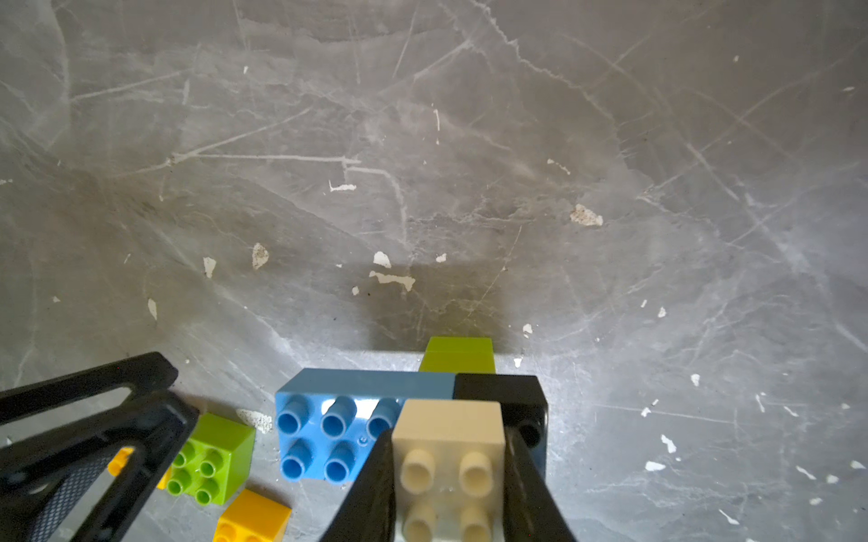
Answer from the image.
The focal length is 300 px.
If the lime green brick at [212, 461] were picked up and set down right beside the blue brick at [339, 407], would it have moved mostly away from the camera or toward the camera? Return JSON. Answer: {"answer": "toward the camera"}
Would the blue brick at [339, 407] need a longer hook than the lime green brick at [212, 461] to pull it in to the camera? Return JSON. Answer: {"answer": "no"}
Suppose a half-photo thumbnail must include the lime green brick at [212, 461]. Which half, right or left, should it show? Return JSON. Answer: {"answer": "left"}
